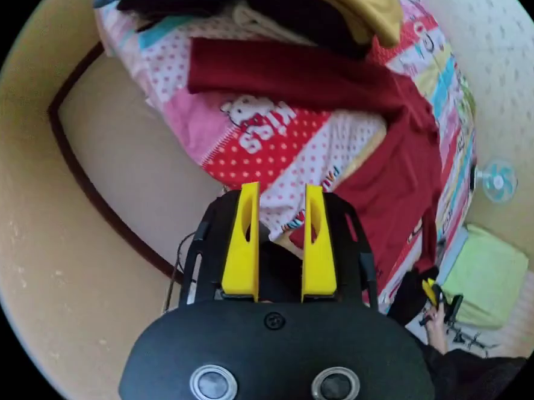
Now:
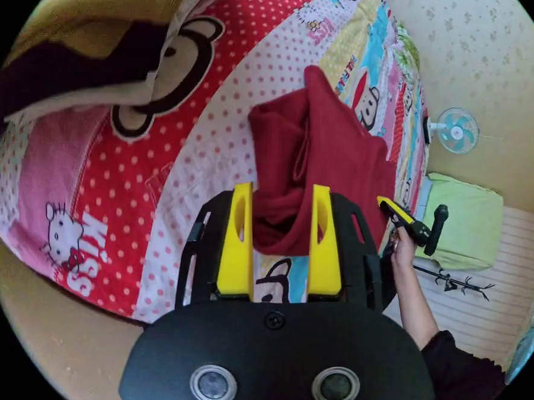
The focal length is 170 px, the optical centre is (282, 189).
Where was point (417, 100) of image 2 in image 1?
[469, 146]
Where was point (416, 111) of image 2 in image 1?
[467, 155]
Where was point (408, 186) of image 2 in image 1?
[449, 217]
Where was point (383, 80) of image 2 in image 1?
[443, 118]
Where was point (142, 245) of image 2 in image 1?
[309, 140]
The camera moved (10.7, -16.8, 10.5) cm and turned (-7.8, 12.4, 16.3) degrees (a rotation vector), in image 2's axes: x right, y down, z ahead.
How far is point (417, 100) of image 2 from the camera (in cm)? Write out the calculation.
Same point in image 1: (469, 146)
Lens distortion: too large to triangulate
Depth: about 74.5 cm
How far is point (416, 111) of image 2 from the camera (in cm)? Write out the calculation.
Same point in image 1: (467, 155)
Lens distortion: too large to triangulate
Depth: about 75.1 cm
